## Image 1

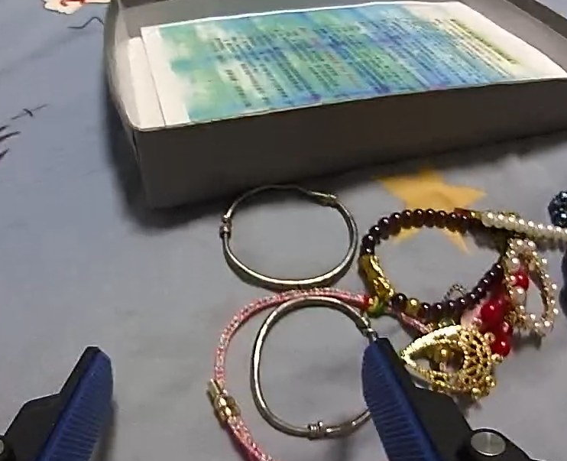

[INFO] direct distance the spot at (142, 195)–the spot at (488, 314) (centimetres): 13.9
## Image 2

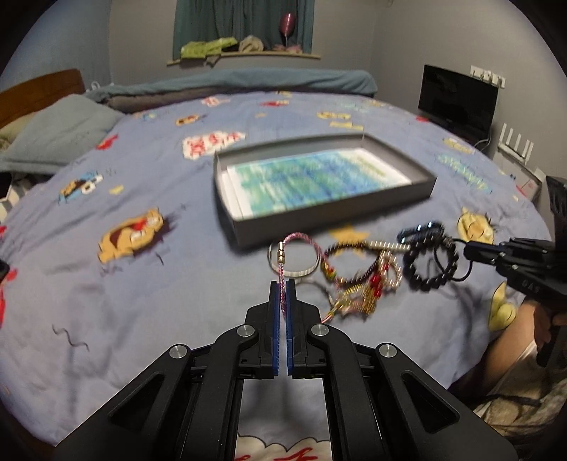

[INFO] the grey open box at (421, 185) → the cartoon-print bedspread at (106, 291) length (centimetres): 39.5
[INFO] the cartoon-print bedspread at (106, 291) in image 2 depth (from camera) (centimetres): 15.7
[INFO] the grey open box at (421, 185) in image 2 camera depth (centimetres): 25.0
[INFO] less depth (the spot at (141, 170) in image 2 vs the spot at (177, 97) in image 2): spot at (141, 170) in image 2
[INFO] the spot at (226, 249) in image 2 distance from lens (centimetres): 21.1
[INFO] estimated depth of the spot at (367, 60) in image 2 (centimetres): 186.4
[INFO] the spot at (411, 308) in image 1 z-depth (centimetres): 15.8
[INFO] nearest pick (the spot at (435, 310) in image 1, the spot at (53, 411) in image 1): spot at (53, 411) in image 1
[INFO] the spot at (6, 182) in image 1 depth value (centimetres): 17.8
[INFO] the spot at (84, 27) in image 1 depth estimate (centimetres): 29.9
